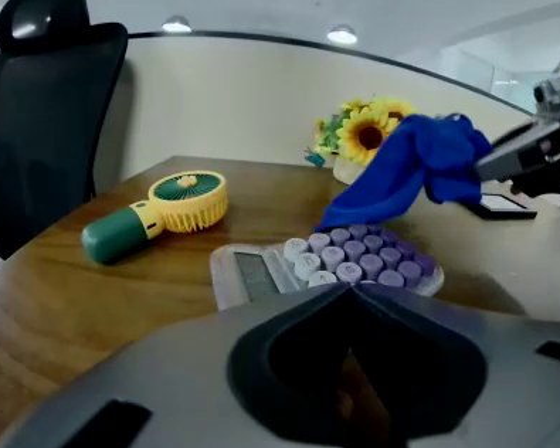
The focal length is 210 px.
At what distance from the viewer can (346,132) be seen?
10.97 inches

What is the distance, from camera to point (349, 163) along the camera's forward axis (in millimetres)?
353

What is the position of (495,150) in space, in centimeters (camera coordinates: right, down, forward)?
(20.1, -6.2, 12.7)

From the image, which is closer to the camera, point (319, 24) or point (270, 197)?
point (270, 197)

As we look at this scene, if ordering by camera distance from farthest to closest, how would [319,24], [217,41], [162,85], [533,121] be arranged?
[319,24], [162,85], [217,41], [533,121]

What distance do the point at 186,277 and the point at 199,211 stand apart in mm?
63

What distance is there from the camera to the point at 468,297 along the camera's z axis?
0.440 feet

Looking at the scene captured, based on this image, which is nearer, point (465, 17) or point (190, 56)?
point (190, 56)

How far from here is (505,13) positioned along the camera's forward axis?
65.7cm

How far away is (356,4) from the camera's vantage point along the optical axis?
2324 mm

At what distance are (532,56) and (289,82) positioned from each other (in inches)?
177.39

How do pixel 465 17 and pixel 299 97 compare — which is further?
pixel 465 17

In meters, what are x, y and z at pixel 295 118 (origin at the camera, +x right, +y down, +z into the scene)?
(0.025, -0.226, 0.429)

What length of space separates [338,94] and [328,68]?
60mm

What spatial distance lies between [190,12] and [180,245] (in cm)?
569.4

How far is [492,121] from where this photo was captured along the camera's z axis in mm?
367

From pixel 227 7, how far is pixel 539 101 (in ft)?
17.74

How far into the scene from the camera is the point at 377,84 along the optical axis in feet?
1.23

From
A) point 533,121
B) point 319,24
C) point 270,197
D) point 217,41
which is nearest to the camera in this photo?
point 533,121

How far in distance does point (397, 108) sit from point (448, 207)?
0.655 feet

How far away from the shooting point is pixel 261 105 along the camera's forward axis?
1.384ft

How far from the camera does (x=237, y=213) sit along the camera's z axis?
265 millimetres

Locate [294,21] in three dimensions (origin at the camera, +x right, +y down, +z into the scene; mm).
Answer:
(-5, -4001, 3205)
